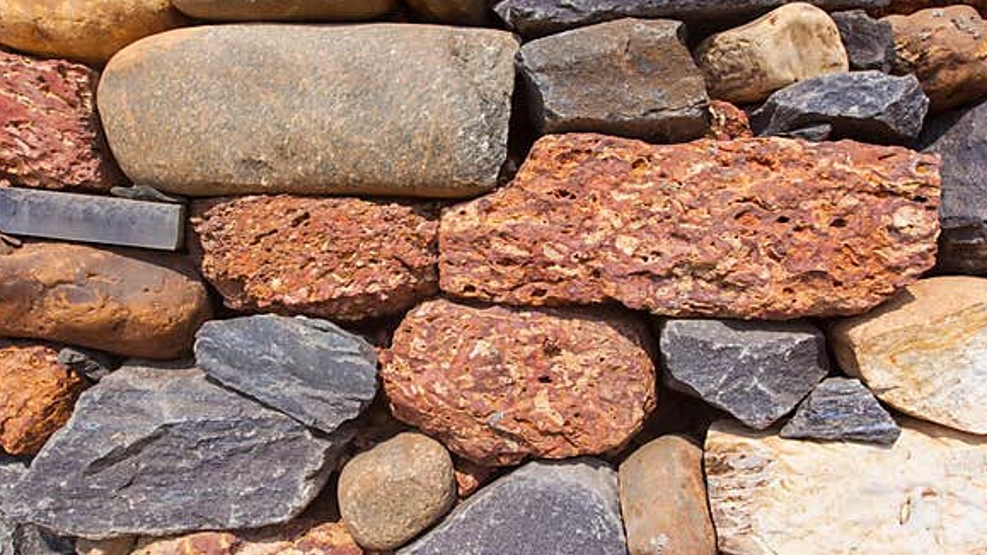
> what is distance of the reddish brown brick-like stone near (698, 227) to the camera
55.4 cm
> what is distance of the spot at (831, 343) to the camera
60.5 cm
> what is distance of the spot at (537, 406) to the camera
59.4 cm
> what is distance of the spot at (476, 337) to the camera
59.6 cm
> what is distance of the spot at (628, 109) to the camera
55.1 cm
